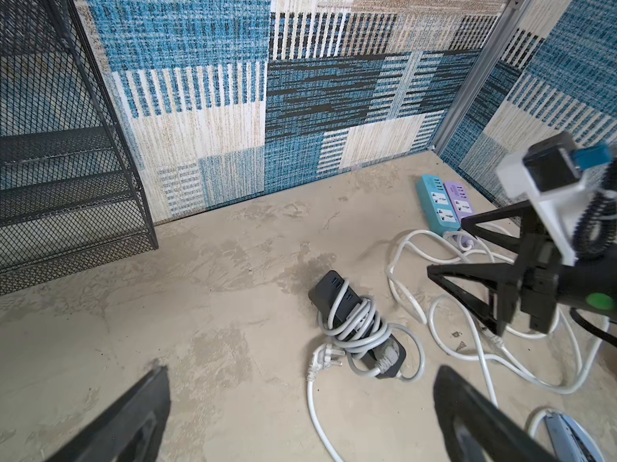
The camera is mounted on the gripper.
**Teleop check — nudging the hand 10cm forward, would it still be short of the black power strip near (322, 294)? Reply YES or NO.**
YES.

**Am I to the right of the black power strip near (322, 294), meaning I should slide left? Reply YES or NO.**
NO.

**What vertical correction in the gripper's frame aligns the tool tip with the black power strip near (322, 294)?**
Down by 17.9cm.

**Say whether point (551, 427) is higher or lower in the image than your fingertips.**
Lower.

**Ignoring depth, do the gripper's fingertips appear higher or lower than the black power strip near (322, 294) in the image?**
Lower.

